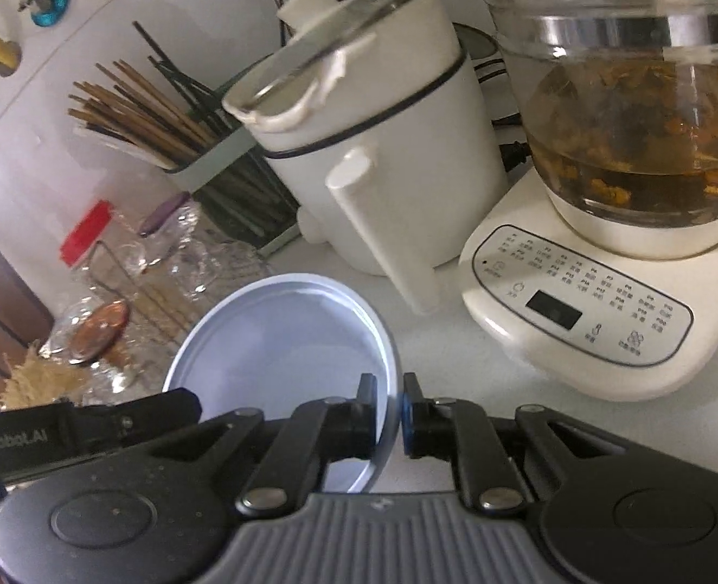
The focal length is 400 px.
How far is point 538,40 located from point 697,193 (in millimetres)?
109

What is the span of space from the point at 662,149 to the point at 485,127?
143 mm

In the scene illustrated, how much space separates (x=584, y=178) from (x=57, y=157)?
1.789 ft

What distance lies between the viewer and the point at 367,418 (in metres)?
0.100

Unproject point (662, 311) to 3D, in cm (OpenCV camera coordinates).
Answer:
(15.2, 1.1, 15.9)

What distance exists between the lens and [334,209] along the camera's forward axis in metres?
0.274

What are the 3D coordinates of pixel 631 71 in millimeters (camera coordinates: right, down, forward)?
(113, -93, 120)

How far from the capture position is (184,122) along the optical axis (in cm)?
35.6

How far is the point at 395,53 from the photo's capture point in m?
0.189

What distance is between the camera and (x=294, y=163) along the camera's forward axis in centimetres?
24.9

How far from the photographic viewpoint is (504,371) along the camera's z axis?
0.743 ft

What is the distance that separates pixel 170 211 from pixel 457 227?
0.770 feet

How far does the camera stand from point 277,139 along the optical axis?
0.776 feet

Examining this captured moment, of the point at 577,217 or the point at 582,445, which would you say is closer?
the point at 582,445

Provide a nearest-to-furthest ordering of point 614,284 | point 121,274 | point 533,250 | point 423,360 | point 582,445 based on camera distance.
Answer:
point 582,445 → point 614,284 → point 533,250 → point 423,360 → point 121,274

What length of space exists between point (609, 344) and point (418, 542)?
0.543 feet

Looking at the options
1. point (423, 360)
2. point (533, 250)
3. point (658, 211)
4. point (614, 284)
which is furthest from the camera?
point (423, 360)

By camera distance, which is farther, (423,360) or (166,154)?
(166,154)

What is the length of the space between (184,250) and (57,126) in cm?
31.4

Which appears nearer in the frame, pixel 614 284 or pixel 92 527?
pixel 92 527

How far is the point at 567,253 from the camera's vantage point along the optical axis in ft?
0.693

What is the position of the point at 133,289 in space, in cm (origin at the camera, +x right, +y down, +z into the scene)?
(-16.2, -0.1, 25.5)

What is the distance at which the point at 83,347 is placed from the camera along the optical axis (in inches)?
8.74
